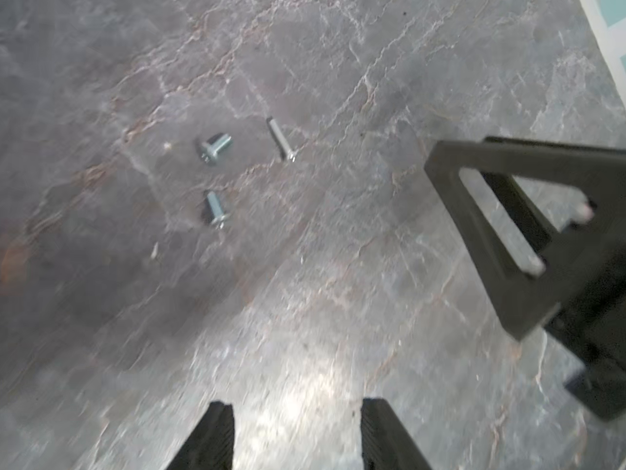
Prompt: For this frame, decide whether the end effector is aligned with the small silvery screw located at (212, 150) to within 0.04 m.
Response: no

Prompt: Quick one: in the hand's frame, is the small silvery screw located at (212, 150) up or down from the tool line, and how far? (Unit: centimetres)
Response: up by 5 cm

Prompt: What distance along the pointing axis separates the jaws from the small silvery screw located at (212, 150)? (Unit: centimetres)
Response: approx. 10 cm

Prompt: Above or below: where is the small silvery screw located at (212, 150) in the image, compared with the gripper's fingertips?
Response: above

